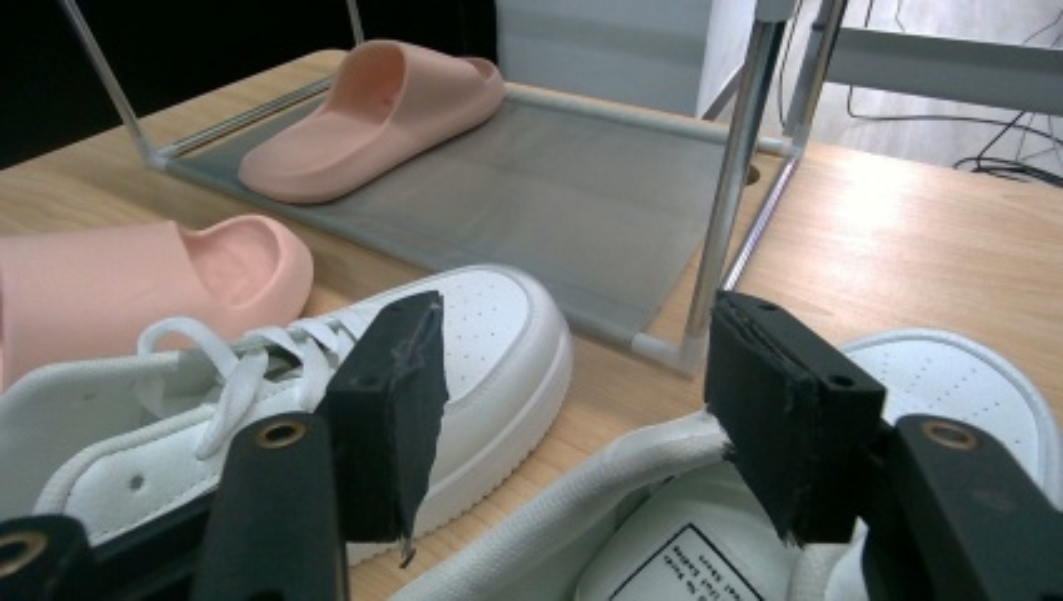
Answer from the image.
### Left or right: which way does the white shoe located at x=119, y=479 travel to reach the white insole label in this shot?
Right.

### Picture-wise, is the white insole label up or down from the pink slipper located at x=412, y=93?
Down.

### The white insole label remains still. In the picture, must the white shoe travel down or up to get to it?
Down.

### quick one: does the pink slipper move right or left to get to the white insole label?
Right.

